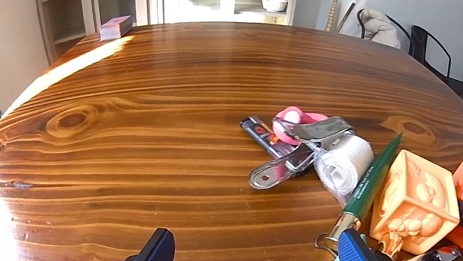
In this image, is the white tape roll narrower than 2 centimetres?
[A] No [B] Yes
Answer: A
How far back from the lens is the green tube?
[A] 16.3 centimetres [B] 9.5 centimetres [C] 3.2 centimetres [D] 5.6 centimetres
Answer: A
